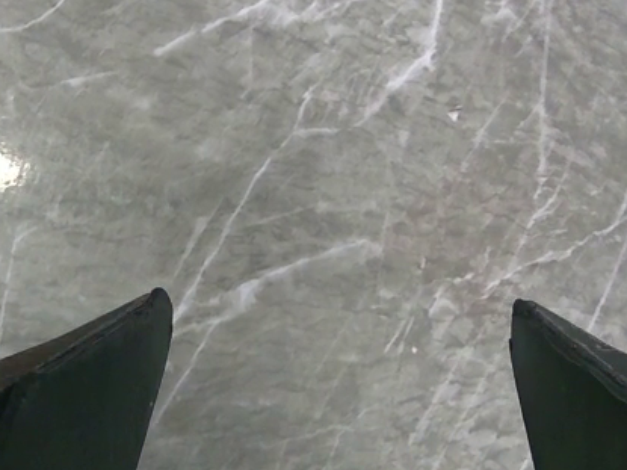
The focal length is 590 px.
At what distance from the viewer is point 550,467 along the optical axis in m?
0.113

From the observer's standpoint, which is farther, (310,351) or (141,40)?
(310,351)

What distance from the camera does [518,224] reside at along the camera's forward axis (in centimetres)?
42.3

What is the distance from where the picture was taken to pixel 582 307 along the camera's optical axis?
1.501 ft

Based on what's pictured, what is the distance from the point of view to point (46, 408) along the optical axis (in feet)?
0.315

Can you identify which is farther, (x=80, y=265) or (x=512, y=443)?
(x=512, y=443)

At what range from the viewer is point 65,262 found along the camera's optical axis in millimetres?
282

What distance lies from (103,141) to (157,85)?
4.0 cm

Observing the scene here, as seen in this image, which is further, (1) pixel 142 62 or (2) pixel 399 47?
(2) pixel 399 47

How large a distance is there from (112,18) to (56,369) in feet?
0.778

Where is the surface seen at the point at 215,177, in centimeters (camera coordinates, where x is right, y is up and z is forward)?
(-5.1, 3.0, 31.6)

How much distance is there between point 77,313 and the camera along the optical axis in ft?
0.931

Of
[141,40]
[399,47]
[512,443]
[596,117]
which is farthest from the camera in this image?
[596,117]

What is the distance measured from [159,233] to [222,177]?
0.145ft

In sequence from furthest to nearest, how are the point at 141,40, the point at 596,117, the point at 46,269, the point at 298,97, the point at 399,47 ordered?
the point at 596,117 > the point at 399,47 > the point at 298,97 > the point at 141,40 > the point at 46,269

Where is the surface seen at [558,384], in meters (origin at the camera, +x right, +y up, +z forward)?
(0.047, -0.029, 0.109)

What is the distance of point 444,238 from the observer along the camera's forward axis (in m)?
0.390

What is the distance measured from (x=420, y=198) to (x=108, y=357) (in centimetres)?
28.9

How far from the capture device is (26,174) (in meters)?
0.275

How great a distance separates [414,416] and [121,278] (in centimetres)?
20.2

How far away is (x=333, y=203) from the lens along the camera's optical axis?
1.146 ft

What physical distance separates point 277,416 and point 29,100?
0.201 m

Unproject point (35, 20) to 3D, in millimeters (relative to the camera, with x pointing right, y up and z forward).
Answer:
(-125, 97, 277)
